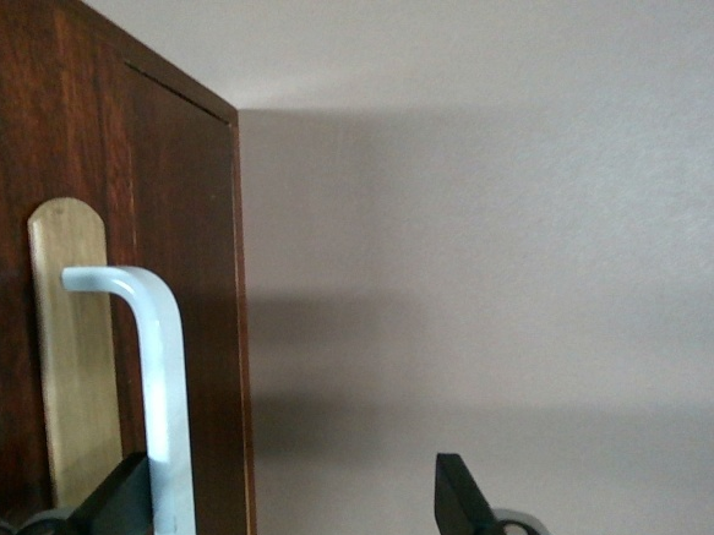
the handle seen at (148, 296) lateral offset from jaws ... left by 43mm
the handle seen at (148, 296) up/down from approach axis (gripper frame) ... up by 65mm
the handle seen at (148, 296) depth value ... 142mm
